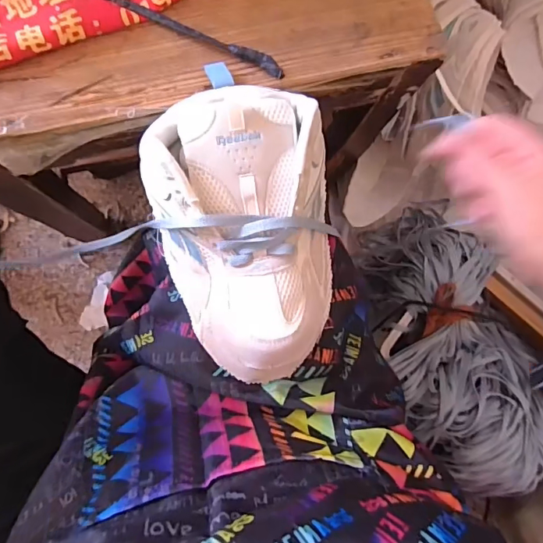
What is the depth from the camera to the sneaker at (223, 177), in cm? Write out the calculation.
Edges: (227, 85), (246, 383)
True size across the line of sight ≈ 23.0 cm
Size in pixels = √((246 - 227)² + (383 - 85)²) = 299 px
Focal length ≈ 440 px
Depth = focal length × true size / size in pixels = 440 × 23.0 / 299 = 33.8 cm
